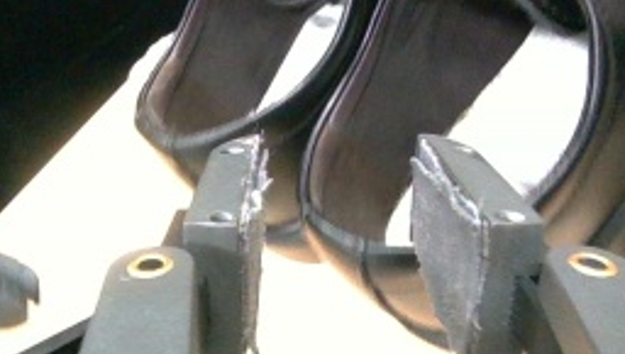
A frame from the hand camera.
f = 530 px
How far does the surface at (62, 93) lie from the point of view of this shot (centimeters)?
It's about 118.3 cm away.
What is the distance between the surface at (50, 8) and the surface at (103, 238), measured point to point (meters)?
approx 0.861 m
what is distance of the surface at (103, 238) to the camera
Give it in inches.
17.2 in or so.
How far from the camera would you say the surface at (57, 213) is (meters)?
Approximately 0.481 m.
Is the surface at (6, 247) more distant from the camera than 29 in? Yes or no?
No.
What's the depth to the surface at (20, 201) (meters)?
Its depth is about 0.512 m.
